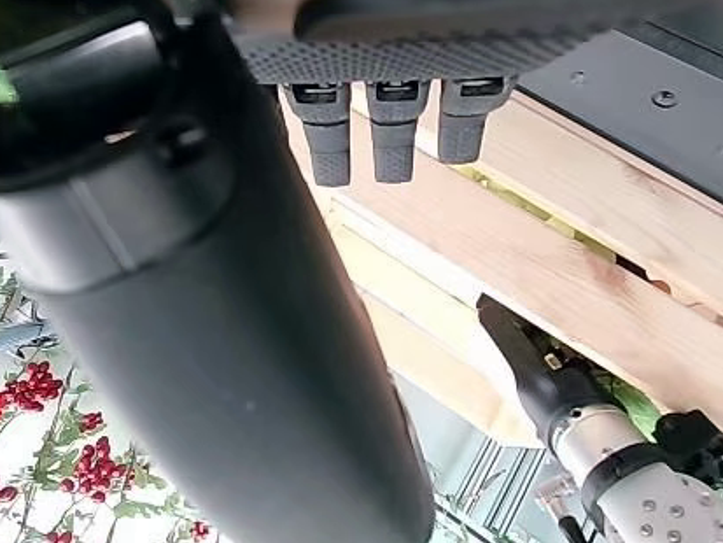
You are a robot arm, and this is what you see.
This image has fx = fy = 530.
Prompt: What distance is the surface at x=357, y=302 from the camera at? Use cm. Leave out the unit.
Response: 8.7

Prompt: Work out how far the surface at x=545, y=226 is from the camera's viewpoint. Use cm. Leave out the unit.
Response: 36.9

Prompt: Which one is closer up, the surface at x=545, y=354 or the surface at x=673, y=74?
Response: surface at x=673, y=74

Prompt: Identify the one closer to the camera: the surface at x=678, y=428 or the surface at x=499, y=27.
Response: surface at x=499, y=27

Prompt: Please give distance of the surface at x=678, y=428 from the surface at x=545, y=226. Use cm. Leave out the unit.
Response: 14.5

